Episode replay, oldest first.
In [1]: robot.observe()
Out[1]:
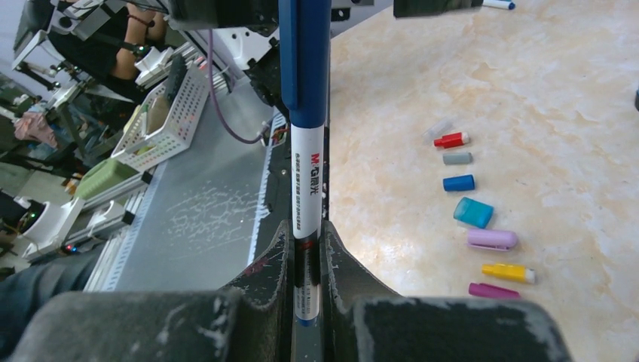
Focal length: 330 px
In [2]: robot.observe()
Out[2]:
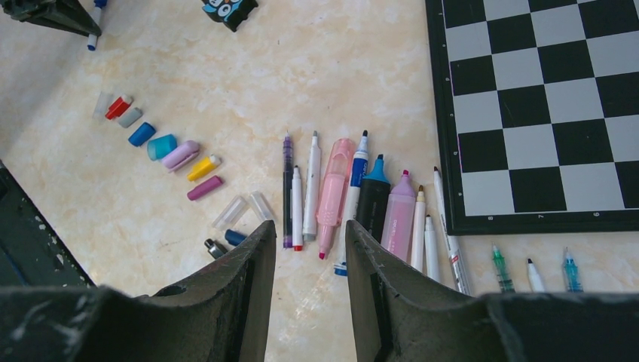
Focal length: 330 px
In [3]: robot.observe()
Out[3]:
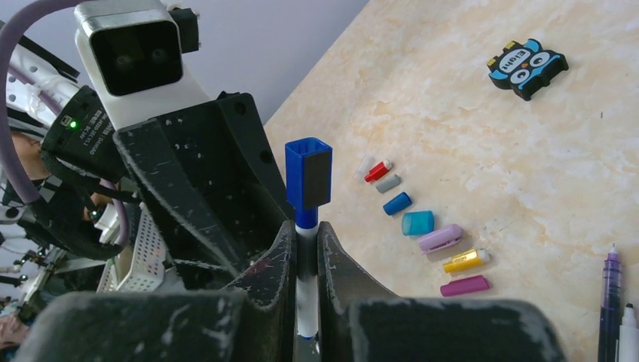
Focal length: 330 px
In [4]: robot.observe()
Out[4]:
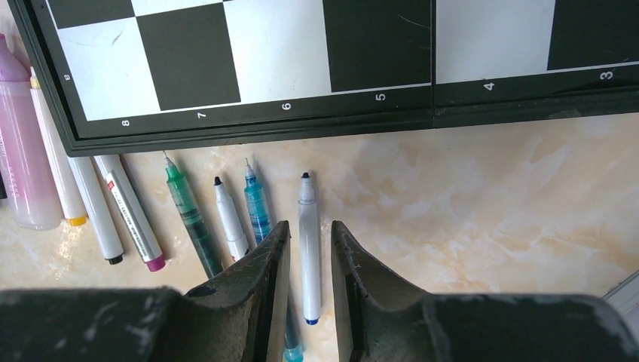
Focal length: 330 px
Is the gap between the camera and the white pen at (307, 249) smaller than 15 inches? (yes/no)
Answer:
Yes
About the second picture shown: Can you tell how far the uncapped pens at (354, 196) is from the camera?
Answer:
Approximately 11.8 inches.
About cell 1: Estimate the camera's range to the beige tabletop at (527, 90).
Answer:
The camera is 15.4 inches from the beige tabletop at (527, 90).
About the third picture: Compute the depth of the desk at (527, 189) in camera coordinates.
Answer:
Looks like 11.7 inches.
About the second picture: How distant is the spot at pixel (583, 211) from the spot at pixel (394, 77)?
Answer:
Estimated: 7.9 inches.
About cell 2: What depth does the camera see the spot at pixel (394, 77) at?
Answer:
It's 13.1 inches away.
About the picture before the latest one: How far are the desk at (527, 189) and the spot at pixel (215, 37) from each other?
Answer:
Roughly 27.2 inches in a straight line.
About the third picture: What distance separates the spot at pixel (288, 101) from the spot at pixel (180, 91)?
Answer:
About 24.2 inches apart.
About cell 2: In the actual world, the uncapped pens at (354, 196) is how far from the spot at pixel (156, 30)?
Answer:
Looks like 15.1 inches.
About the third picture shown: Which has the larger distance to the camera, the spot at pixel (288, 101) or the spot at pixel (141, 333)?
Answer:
It would be the spot at pixel (288, 101).
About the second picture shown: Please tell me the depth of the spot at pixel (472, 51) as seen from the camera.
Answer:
The spot at pixel (472, 51) sits about 11.6 inches away.
